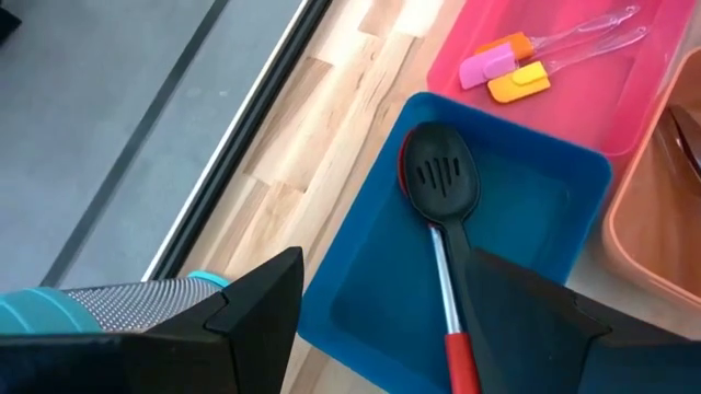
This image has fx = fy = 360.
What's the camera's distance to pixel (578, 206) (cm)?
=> 32.7 cm
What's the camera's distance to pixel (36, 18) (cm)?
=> 194.9 cm
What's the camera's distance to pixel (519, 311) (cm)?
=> 7.7 cm
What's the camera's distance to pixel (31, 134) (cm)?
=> 175.0 cm
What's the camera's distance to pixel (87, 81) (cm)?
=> 175.5 cm
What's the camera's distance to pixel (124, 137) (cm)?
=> 161.0 cm
